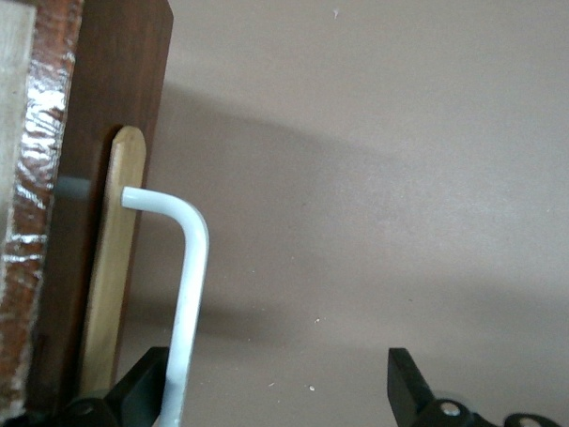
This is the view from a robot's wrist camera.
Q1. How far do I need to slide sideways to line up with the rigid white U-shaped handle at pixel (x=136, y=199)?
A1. That's 1.9 inches to the left.

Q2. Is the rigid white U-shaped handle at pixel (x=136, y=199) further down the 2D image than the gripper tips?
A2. No.

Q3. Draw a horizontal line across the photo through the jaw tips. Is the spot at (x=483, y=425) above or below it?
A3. In the photo, the spot at (x=483, y=425) is below the jaw tips.

